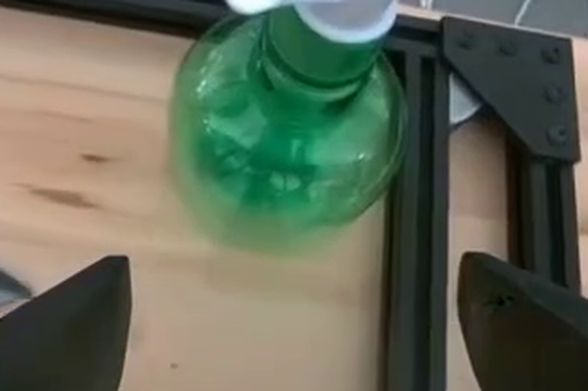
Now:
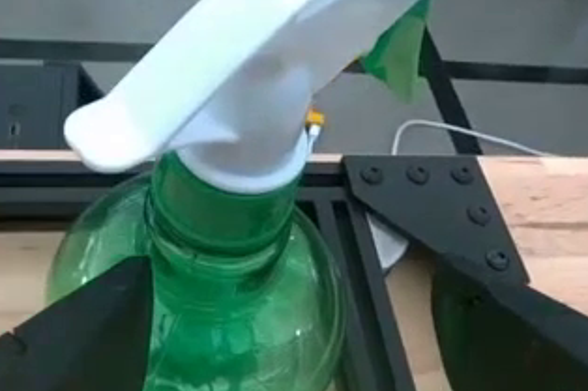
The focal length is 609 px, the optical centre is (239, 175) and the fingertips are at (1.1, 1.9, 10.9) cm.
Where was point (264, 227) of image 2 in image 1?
[350, 69]
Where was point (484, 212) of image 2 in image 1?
[560, 92]
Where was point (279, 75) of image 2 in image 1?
out of view
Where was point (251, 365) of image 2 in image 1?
[319, 172]
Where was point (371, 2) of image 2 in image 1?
out of view
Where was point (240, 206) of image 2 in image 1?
[333, 51]
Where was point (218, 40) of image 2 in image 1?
out of view
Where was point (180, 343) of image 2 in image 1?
[268, 144]
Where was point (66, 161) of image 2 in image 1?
out of view
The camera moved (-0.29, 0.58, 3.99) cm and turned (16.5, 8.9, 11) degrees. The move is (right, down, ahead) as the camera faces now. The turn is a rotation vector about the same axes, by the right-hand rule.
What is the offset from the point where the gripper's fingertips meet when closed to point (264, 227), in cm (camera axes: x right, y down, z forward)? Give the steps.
In image 1: (350, 69)
Lens distortion: small
Corrected for the turn = (350, 69) rotated by (-16.5, -8.9, -11) degrees = (248, 236)
Parallax in x = 248 − 264 = -16 px
Pixels from centre = 248 − 239 = 9 px
Depth = (focal length × move right − pixels from centre × move ahead) / parallax = (609 × (-0.29) − 9 × 3.99) / (-16) = (-176.61 − 35.91) / (-16) = -212.52 / (-16) = 13.3 cm
Right of the camera = (x − centre x) × depth / focal length = (264 − 239) × 13.3 / 609 = 0.5 cm
Down from the camera = (y − centre y) × depth / focal length = (227 − 175) × 13.3 / 609 = 1.1 cm
Offset = (right, down, depth) − fingertips = (0.5, 1.1, 13.3) − (1.1, 1.9, 10.9) = (-0.6, -0.8, 2.4) cm
Between the fingers? no
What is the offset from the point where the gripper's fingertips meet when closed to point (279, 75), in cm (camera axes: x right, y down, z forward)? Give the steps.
In image 1: out of view, so can't triangulate
Estimated depth ≈ 10.1 cm
Right of the camera = (x − centre x) × depth / focal length = (279 − 239) × 10.1 / 609 = 0.7 cm
Down from the camera = (y − centre y) × depth / focal length = (75 − 175) × 10.1 / 609 = -1.7 cm
Offset = (right, down, depth) − fingertips = (0.7, -1.7, 10.1) − (1.1, 1.9, 10.9) = (-0.4, -3.6, -0.8) cm
Between the fingers? no
